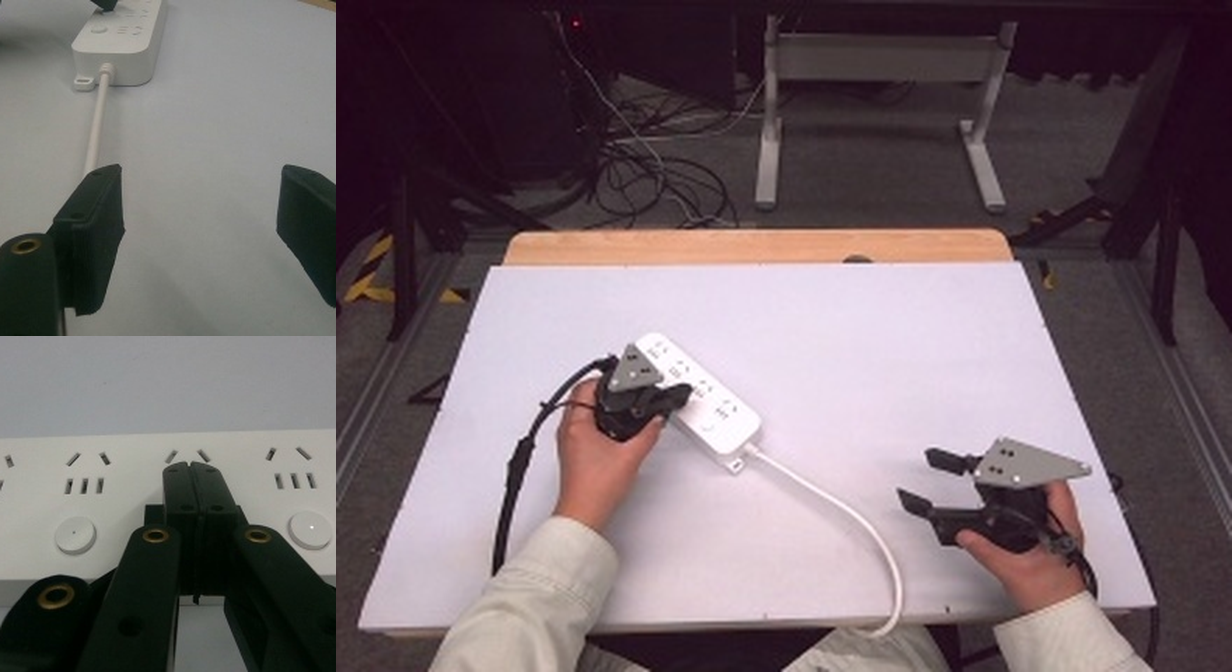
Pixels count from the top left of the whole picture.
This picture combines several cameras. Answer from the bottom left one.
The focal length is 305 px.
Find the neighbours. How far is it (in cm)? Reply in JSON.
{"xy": [76, 535], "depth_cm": 11.0}
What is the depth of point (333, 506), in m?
0.115
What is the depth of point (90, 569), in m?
0.105
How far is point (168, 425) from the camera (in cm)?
18.6
